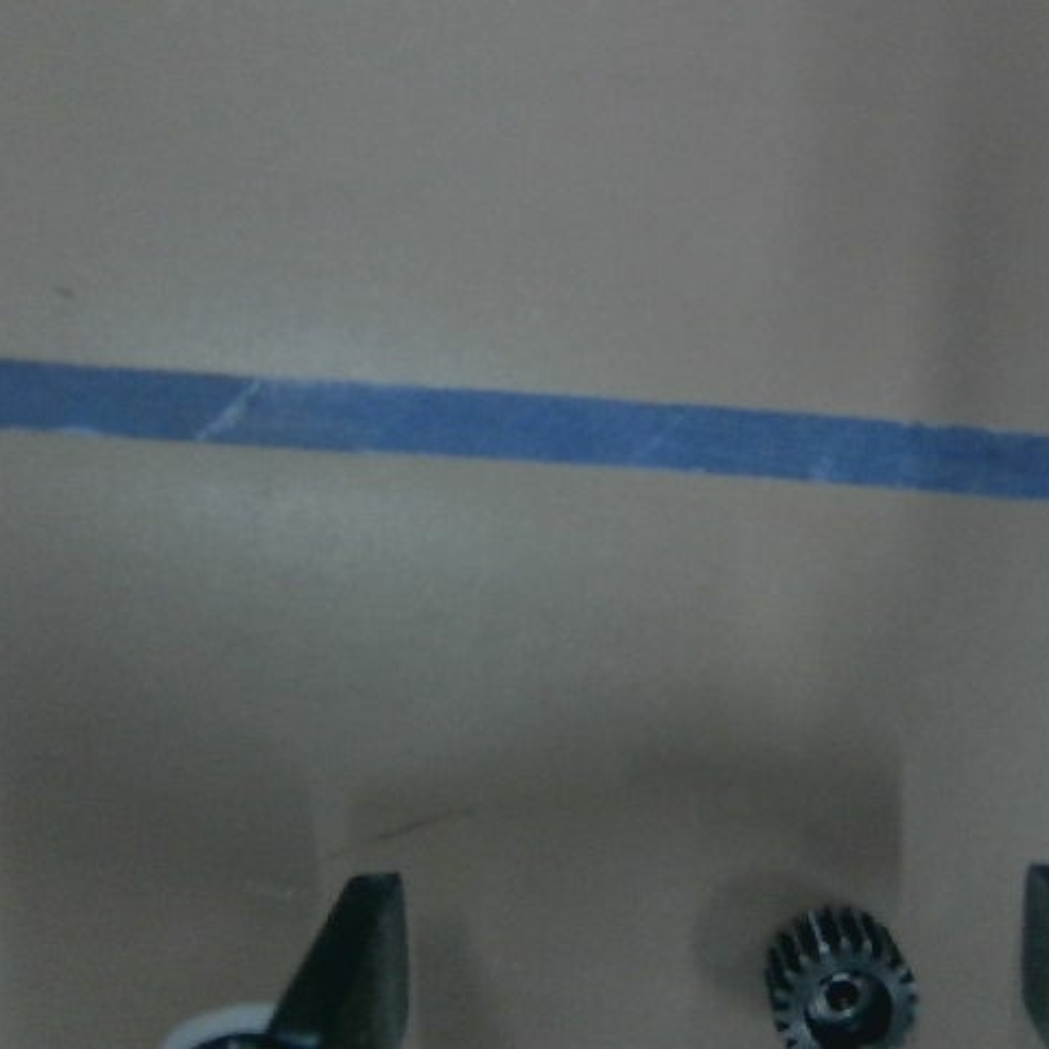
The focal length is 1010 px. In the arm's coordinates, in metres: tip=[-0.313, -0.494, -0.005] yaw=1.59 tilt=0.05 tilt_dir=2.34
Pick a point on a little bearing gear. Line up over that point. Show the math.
Little bearing gear: pixel (838, 977)
Going straight down, the gripper lands at: (707, 891)
Gap right in the image ≈ 0.019 m
Gap up in the image ≈ -0.009 m
Image right, in the arm's axes = (cos(yaw), sin(yaw)) = (cos(1.59), sin(1.59)) = (-0.019, 1.000)
Image up, in the arm's axes = (-sin(yaw), cos(yaw)) = (-1.000, -0.019)
Move = gap right × image right + gap up × image up = 0.019 × (-0.019, 1.000) + (-0.009) × (-1.000, -0.019) = (0.009, 0.019) m
Target = tip + move = (-0.313, -0.494) + (0.009, 0.019) = (-0.304, -0.475) m
Distance to move = √(0.009² + 0.019²) = 0.021 m
Lined up before the move (within 0.02 m)? 0.021 ≥ 0.02, so no
